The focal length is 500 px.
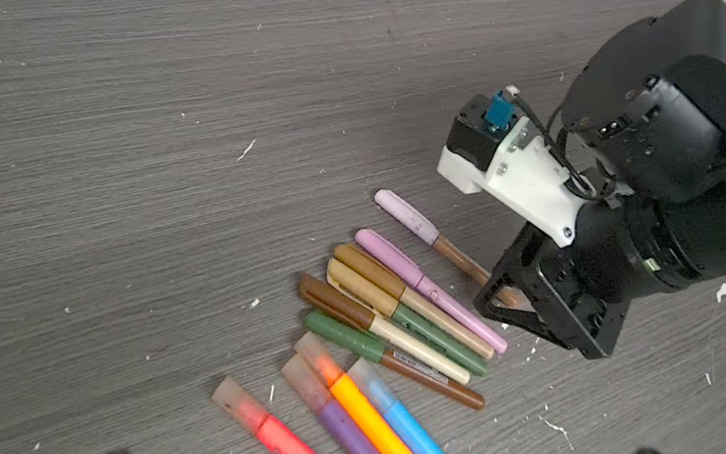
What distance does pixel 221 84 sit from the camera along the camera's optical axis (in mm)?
422

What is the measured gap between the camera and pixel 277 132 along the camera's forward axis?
16.40 inches

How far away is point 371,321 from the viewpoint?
0.36 m

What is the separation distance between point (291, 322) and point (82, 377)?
13.1 centimetres

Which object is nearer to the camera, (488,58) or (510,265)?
(510,265)

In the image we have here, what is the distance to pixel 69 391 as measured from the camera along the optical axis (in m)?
0.31

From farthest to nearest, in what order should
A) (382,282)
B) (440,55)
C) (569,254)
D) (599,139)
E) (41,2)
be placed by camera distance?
(440,55) > (41,2) > (382,282) > (569,254) > (599,139)

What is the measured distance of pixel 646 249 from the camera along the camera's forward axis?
25.5cm

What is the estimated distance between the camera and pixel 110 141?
1.244 feet

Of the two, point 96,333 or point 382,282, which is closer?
point 96,333

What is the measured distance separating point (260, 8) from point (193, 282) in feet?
0.83

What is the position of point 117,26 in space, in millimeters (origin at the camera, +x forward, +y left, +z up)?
(420, 206, 159)

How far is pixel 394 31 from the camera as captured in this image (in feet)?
1.62

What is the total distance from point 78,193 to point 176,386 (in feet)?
0.48

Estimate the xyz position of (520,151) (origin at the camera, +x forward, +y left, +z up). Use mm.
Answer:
(289, -93, 42)

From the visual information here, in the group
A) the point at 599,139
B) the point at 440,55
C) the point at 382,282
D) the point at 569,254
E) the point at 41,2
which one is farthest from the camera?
the point at 440,55

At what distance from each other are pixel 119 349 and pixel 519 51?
455mm

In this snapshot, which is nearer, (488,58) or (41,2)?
(41,2)

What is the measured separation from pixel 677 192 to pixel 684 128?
0.104 ft

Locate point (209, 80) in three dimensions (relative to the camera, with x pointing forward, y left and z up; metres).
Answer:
(0.421, 0.128, 0.117)

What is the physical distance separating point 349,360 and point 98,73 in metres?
0.29

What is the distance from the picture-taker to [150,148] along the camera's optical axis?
38.5cm

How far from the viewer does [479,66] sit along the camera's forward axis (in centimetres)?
50.5
